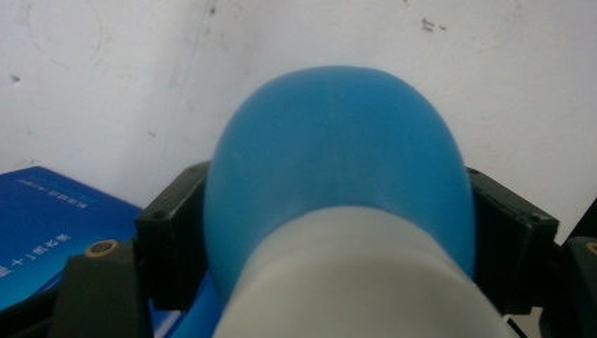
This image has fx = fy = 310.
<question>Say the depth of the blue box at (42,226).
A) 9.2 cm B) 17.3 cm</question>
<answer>B</answer>
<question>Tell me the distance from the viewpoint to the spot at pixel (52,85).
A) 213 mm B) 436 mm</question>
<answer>A</answer>
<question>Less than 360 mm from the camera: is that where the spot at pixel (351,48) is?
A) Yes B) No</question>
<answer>A</answer>
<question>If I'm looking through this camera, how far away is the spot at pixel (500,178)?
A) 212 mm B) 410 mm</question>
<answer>A</answer>
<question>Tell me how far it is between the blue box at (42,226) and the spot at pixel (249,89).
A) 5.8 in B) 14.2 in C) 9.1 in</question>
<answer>A</answer>
